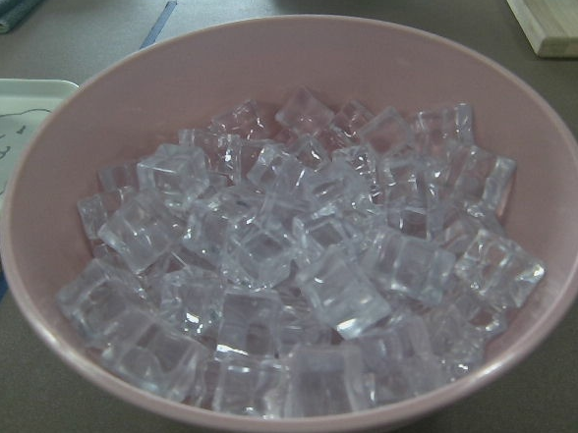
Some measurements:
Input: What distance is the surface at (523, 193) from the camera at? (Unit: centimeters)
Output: Approximately 18.2 centimeters.
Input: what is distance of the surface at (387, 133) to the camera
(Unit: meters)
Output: About 0.227 meters from the camera.
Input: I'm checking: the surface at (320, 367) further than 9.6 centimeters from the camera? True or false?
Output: True
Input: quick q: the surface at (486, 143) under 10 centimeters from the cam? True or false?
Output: False
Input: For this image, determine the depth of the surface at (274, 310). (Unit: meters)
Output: 0.165 meters from the camera.
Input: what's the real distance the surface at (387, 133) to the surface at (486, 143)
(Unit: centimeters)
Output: About 4.5 centimeters apart.
